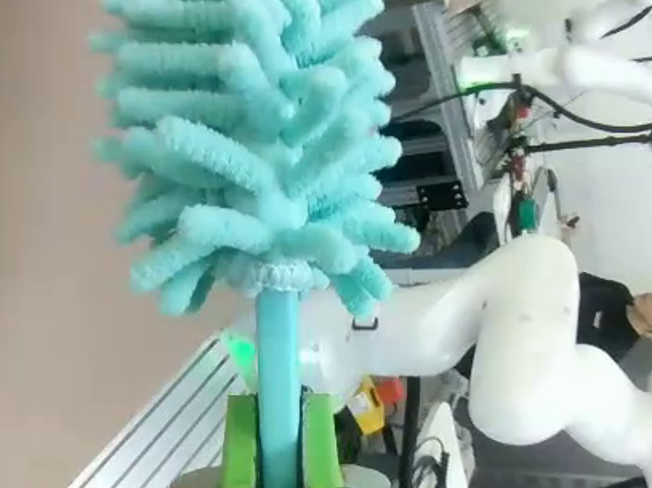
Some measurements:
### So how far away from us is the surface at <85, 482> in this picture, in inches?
It's 14.4 in away.

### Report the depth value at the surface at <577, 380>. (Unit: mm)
Estimated at 603 mm.

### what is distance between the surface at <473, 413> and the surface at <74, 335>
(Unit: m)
About 0.415 m apart.

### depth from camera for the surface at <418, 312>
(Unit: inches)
That's 26.2 in.

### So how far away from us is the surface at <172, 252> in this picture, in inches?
Roughly 4.6 in.

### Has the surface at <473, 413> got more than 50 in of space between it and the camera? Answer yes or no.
no

